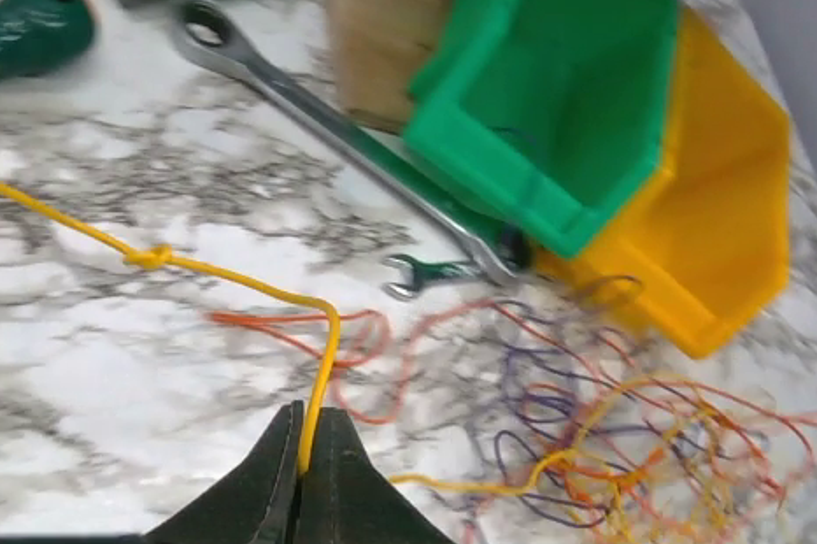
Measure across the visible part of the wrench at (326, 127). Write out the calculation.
Physical size ≈ 22.5 cm
Opposite edges: (174, 11), (521, 275)
Size in the image = √((521 - 174)² + (275 - 11)²) = 436 px
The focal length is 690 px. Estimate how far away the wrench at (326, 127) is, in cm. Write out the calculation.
Distance = focal length × physical size / size in the image = 690 × 22.5 / 436 = 35.6 cm
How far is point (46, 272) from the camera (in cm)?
26.5
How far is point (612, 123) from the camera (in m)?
0.40
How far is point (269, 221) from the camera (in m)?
0.33
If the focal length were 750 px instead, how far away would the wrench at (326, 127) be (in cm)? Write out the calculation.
Distance = focal length × physical size / size in the image = 750 × 22.5 / 436 = 38.7 cm
